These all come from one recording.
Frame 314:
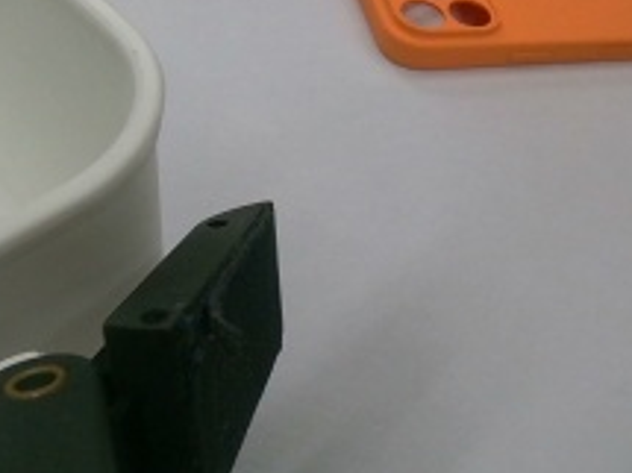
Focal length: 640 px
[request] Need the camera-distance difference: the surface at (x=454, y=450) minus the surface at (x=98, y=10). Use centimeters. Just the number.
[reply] 6.6
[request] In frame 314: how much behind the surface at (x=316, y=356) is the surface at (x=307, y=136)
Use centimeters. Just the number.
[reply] 4.6
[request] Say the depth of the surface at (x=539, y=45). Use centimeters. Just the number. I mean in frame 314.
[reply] 23.4
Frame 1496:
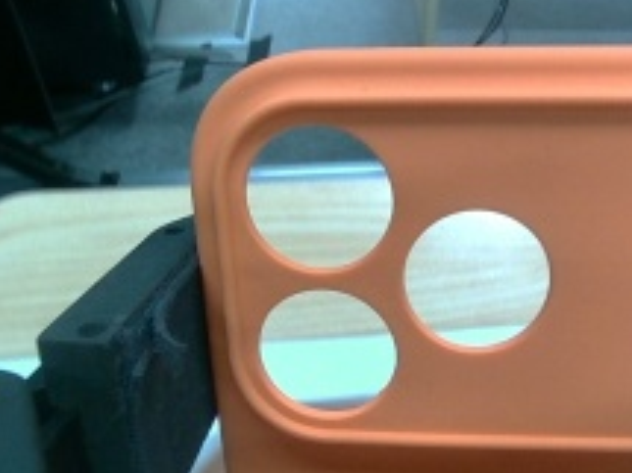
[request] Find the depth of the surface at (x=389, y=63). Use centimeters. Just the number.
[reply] 7.2
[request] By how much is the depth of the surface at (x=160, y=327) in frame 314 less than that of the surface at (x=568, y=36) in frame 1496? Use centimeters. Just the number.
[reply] 147.1
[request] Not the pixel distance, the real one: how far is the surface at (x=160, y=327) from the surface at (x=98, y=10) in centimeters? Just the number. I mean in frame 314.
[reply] 4.2
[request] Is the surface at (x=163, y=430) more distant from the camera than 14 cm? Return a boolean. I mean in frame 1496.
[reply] False
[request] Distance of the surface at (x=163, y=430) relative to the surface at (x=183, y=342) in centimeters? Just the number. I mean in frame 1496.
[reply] 1.1
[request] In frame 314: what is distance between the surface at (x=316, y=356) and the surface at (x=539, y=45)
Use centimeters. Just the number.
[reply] 15.2
